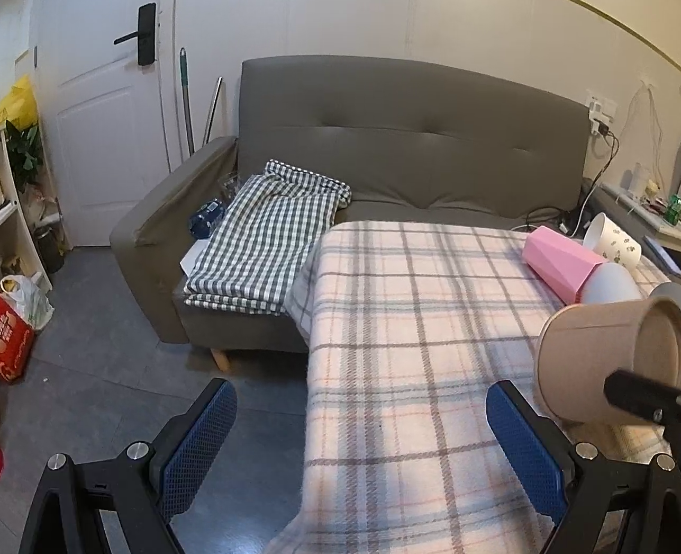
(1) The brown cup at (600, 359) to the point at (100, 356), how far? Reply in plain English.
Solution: 45.8 inches or so.
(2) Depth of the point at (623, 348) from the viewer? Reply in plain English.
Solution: The camera is 4.4 inches from the point at (623, 348).
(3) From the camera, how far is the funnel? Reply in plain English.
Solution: I can't see the funnel here.
